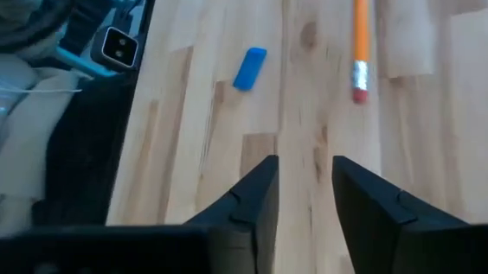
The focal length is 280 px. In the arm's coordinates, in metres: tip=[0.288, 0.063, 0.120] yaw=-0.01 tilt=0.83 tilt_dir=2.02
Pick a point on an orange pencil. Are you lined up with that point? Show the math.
Orange pencil: pixel (362, 41)
Spot straight below the gripper: (367, 195)
Offset right in the picture ~ 0.010 m
Offset up in the picture ~ 0.133 m
Picture right, in the arm's axes = (cos(yaw), sin(yaw)) = (cos(-0.01), sin(-0.01)) = (1.000, -0.010)
Picture up, in the arm's axes = (-sin(yaw), cos(yaw)) = (0.010, 1.000)
Move = offset right * picture right + offset up * picture up = 0.010 * (1.000, -0.010) + 0.133 * (0.010, 1.000) = (0.011, 0.133) m
New position = tip + move = (0.288, 0.063) + (0.011, 0.133) = (0.299, 0.196) m
Length of the move = sqrt(0.011**2 + 0.133**2) = 0.133 m
Lined up (within 0.02 m)? 0.133 >= 0.02, so no
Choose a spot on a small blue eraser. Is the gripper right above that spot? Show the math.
Small blue eraser: pixel (253, 62)
Spot straight below the gripper: (367, 195)
Offset right in the picture ~ -0.100 m
Offset up in the picture ~ 0.138 m
Picture right, in the arm's axes = (cos(yaw), sin(yaw)) = (cos(-0.01), sin(-0.01)) = (1.000, -0.010)
Picture up, in the arm's axes = (-sin(yaw), cos(yaw)) = (0.010, 1.000)
Move = offset right * picture right + offset up * picture up = -0.100 * (1.000, -0.010) + 0.138 * (0.010, 1.000) = (-0.099, 0.139) m
New position = tip + move = (0.288, 0.063) + (-0.099, 0.139) = (0.189, 0.202) m
Length of the move = sqrt((-0.099)**2 + 0.139**2) = 0.171 m
Lined up (within 0.02 m)? 0.171 >= 0.02, so no
